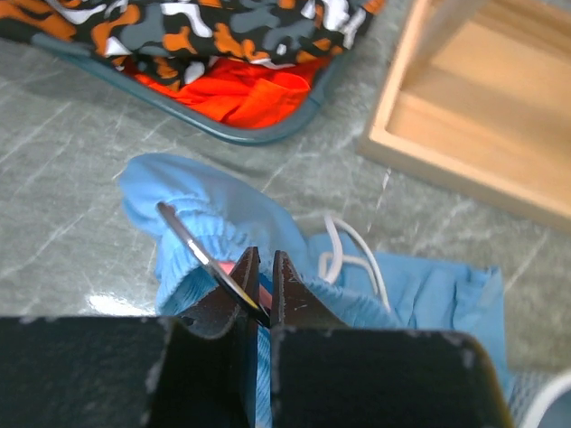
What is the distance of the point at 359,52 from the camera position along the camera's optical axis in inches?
17.26

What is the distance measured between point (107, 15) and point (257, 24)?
0.15m

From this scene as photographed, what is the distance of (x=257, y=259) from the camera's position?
0.433 feet

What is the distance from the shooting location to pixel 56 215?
0.38 m

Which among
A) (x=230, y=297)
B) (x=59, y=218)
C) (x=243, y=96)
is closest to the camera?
(x=230, y=297)

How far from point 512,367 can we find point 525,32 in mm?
411

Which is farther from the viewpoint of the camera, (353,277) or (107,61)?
(353,277)

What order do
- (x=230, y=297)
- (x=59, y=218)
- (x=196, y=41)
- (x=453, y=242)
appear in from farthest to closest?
(x=453, y=242) → (x=59, y=218) → (x=196, y=41) → (x=230, y=297)

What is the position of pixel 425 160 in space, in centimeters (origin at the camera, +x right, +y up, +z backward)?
(14.8, 5.7, -37.5)

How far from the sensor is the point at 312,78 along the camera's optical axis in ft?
1.14

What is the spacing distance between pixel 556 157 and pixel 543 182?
0.04 metres

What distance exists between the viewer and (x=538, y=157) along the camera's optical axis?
43.6cm

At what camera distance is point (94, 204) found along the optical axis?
388 mm

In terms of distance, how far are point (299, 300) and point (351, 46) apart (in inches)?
12.11

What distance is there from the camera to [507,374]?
1.276 ft

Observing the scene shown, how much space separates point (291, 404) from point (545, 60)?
0.58m

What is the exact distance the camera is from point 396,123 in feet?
1.39

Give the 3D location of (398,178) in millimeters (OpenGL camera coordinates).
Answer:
(135, 43, -422)

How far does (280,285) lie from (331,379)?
0.235ft

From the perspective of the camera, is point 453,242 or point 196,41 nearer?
point 196,41

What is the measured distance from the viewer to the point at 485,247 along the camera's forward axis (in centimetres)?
42.1

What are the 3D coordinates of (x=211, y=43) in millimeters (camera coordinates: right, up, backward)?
(-66, 152, -314)

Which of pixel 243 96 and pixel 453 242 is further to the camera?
pixel 453 242
